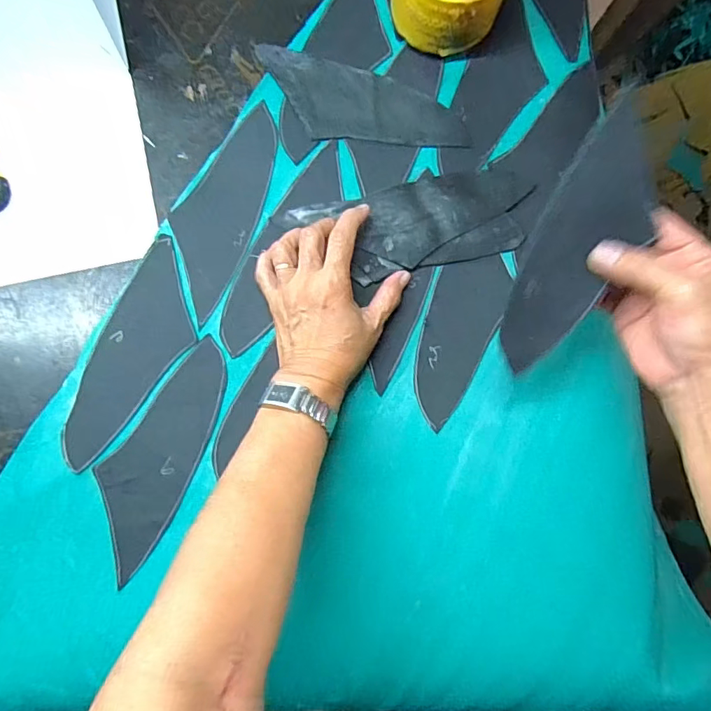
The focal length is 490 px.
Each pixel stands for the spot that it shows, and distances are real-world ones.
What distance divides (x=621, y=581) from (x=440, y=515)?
155mm

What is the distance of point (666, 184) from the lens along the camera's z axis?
1.218 meters

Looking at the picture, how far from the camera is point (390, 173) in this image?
436 millimetres

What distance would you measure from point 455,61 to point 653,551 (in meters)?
0.468

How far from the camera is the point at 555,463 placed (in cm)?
40.9

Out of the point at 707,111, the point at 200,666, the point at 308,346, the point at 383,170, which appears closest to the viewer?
the point at 200,666

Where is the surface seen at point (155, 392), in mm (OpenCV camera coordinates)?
(-174, 32, 424)

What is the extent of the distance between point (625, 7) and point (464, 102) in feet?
2.809

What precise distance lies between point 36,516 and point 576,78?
0.611 metres

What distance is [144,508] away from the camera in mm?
411

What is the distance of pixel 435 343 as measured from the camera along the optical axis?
0.425 meters

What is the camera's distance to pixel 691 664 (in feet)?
1.361

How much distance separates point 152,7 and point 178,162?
14.7cm

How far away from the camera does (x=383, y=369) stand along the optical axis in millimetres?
423

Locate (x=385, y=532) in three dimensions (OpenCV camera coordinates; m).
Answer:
(0.025, 0.146, 0.404)

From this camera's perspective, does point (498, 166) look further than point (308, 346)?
Yes

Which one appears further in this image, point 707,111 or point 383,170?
point 707,111

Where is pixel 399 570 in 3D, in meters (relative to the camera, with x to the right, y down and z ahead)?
(0.036, 0.175, 0.399)

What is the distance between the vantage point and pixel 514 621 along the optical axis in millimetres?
392

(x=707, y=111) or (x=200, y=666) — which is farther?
(x=707, y=111)

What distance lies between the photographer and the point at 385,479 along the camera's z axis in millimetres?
411

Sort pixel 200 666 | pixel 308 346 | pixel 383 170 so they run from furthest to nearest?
1. pixel 383 170
2. pixel 308 346
3. pixel 200 666

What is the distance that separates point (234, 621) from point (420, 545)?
181 mm
